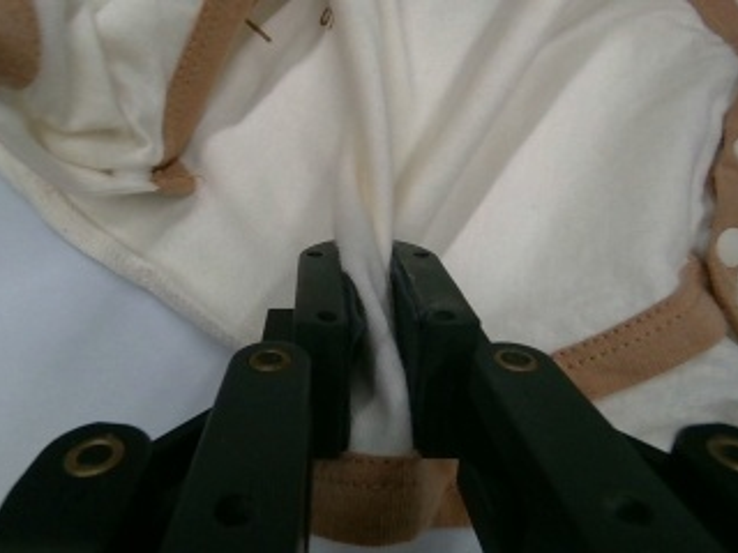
dist the garment seen at (533, 150) to the spot at pixel (197, 24) (mm)? Roughly is fine. Answer in a sentence.
=> A straight line from the garment seen at (533, 150) to the spot at pixel (197, 24) would be 77 mm long.
Compare the depth of the spot at pixel (358, 420) and the garment seen at (533, 150); which is closer to the camera? Answer in a sentence.
=> Comparing how far the spot at pixel (358, 420) and the garment seen at (533, 150) are from the camera, the nearer is the spot at pixel (358, 420).
Ranking the spot at pixel (264, 362) and the spot at pixel (729, 245) by distance from the camera, which comes out farther? Answer in a sentence.
=> Of the spot at pixel (264, 362) and the spot at pixel (729, 245), the one farther from the camera is the spot at pixel (729, 245).
In three-dimensional space, how far apart are the spot at pixel (324, 33) and the spot at pixel (264, 362) (mm)? Roughly is fine. Reply in plain English.
=> Straight-line distance, the spot at pixel (324, 33) to the spot at pixel (264, 362): 92 mm.
What depth does the camera see the spot at pixel (324, 33) at (mm)? Roughly is fine. Answer in a sentence.
=> The distance from the camera to the spot at pixel (324, 33) is 125 mm.
From where this photo was taken, how far away is the spot at pixel (197, 24) (mm)? Roughly is fine. Answer in a sentence.
=> The estimated depth of the spot at pixel (197, 24) from the camera is 93 mm.
